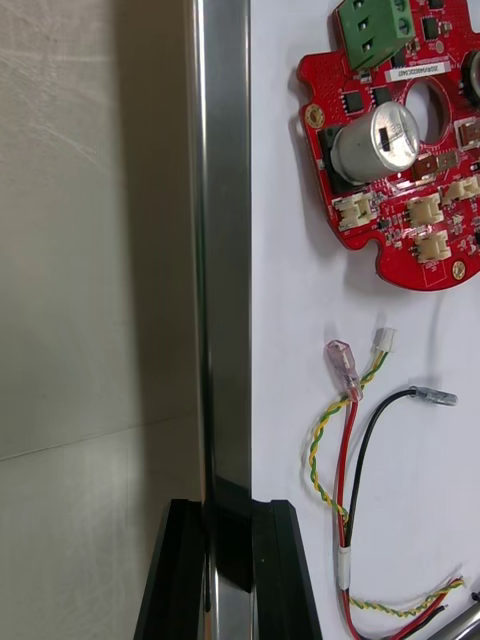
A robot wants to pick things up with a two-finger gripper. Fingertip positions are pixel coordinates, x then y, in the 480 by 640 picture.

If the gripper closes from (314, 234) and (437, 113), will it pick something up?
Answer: Yes

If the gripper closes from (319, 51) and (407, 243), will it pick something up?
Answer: Yes

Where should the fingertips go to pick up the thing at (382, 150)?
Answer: [[335, 81], [394, 218]]

